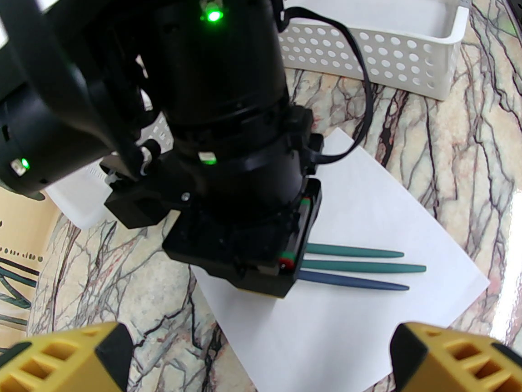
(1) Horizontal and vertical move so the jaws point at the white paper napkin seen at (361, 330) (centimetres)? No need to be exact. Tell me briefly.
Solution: Approximately 8 centimetres to the right and 10 centimetres down.
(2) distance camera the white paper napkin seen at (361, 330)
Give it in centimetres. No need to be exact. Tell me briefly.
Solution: It's roughly 20 centimetres from the lens.
